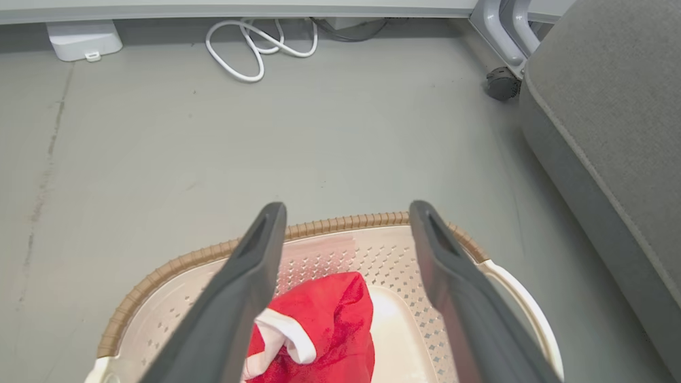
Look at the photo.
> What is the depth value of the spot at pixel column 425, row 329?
I'd estimate 35.7 cm.
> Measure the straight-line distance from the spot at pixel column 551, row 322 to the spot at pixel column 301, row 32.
Roughly 63.7 cm in a straight line.
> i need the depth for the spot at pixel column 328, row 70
Close to 60.2 cm.
